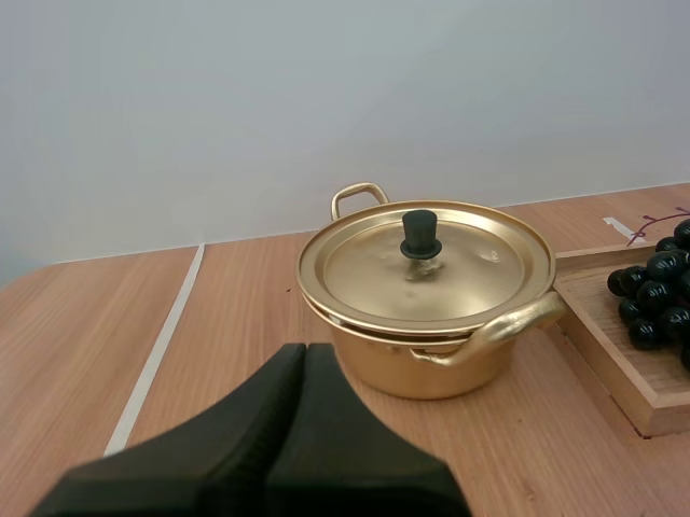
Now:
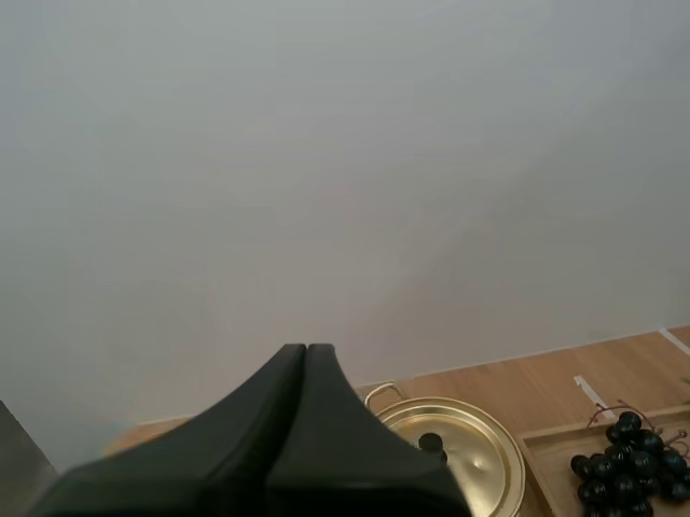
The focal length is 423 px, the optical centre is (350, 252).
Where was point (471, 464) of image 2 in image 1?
[476, 255]
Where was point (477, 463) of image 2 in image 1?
[484, 255]
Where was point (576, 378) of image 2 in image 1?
[606, 219]
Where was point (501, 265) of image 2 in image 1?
[526, 60]
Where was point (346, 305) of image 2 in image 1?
[319, 103]
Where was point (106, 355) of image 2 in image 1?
[2, 155]
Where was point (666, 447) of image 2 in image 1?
out of view
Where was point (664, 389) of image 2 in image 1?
out of view
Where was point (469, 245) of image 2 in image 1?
[486, 21]
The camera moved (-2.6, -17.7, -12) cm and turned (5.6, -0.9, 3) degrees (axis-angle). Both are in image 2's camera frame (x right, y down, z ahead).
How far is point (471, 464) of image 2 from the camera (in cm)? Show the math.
Match in image 1: (476, 255)
Lens distortion: small
Without the rotation = (476, 255) rotated by (-5.6, 0.9, -3) degrees = (485, 290)
Disparity in y = 290 - 464 = -174 px
Pixels from centre = 290 - 252 = 38 px
Depth = (focal length * move down - pixels from centre * move ahead) / disparity = (423 * (-17.7) - 38 * (-12)) / (-174) = (-7487.1 - (-456)) / (-174) = -7031.1 / (-174) = 40.4 cm
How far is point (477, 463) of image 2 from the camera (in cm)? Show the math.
Match in image 1: (484, 255)
Lens distortion: small
Without the rotation = (484, 255) rotated by (-5.6, 0.9, -3) degrees = (493, 289)
Disparity in y = 289 - 463 = -174 px
Pixels from centre = 289 - 252 = 37 px
Depth = (focal length * move down - pixels from centre * move ahead) / disparity = (423 * (-17.7) - 37 * (-12)) / (-174) = (-7487.1 - (-444)) / (-174) = -7043.1 / (-174) = 40.5 cm
